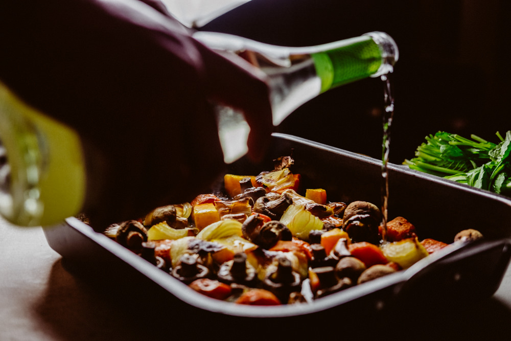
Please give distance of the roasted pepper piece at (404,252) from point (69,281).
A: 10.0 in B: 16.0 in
A
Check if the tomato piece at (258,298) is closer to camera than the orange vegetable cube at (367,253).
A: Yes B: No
A
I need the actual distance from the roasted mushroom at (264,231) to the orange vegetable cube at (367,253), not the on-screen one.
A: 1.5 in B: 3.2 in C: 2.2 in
B
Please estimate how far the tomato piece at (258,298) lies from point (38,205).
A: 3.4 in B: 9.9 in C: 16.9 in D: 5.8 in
D
